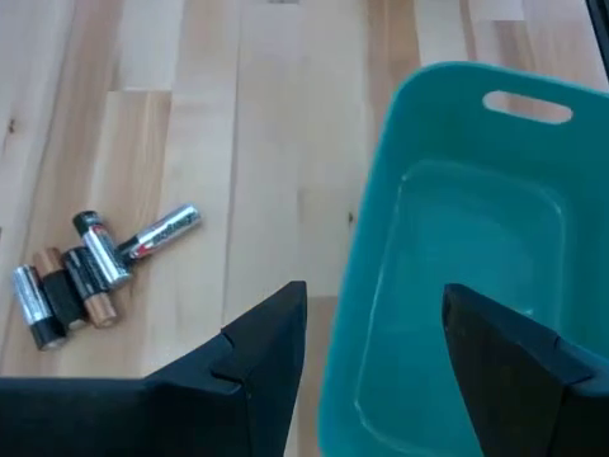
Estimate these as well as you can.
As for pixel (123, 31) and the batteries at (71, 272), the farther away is pixel (123, 31).
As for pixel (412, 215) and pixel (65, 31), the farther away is pixel (65, 31).
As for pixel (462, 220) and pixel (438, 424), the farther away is pixel (462, 220).
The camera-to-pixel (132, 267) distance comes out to two hundred fifty-two millimetres.
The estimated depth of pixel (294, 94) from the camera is two hundred ninety millimetres.
